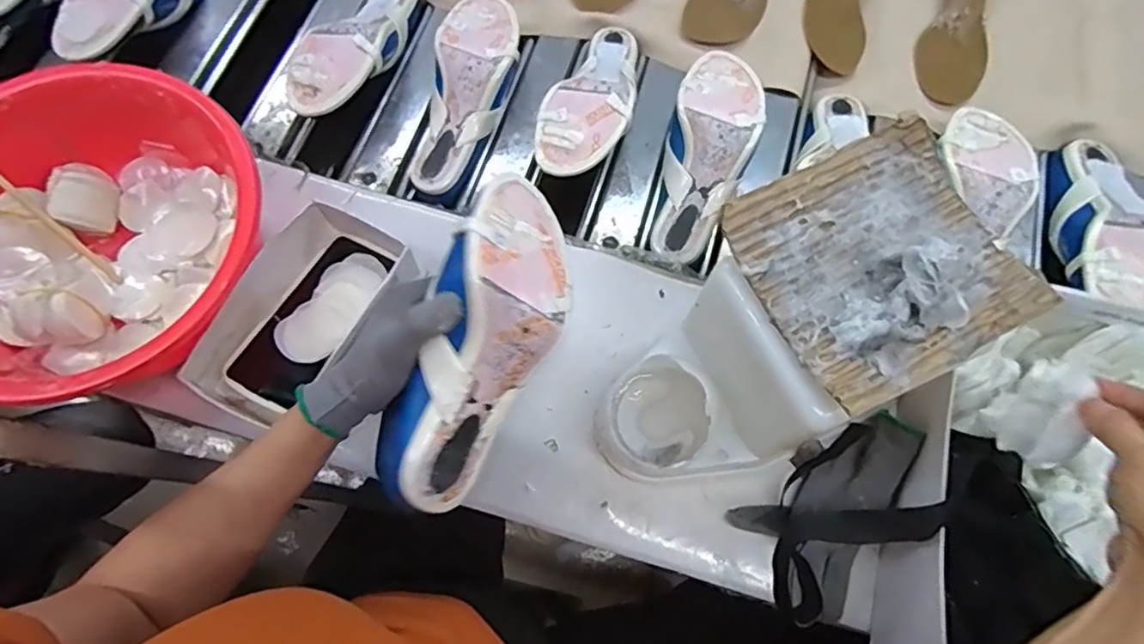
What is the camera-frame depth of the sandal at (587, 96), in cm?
64.8
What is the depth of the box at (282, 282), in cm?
53.0
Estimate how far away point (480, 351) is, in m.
0.384
